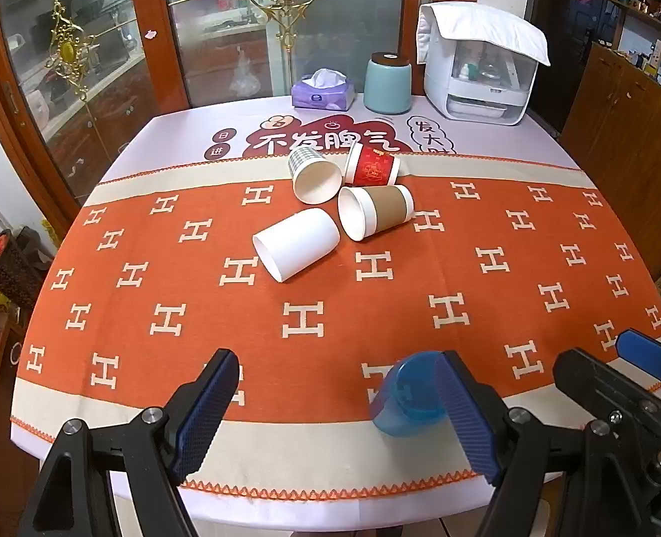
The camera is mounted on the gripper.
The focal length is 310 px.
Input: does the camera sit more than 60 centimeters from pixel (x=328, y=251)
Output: no
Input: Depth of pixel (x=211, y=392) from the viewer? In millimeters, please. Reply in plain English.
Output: The camera is separated from pixel (x=211, y=392) by 91 millimeters.
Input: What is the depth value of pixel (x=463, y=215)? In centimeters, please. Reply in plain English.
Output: The estimated depth of pixel (x=463, y=215) from the camera is 44.7 centimeters.
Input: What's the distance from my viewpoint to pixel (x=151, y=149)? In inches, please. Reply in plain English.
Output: Pixel (x=151, y=149) sits 23.9 inches from the camera.
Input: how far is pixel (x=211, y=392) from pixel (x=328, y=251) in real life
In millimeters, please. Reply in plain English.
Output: A straight line from pixel (x=328, y=251) to pixel (x=211, y=392) would be 303 millimeters long.
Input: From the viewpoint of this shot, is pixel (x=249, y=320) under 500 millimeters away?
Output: yes
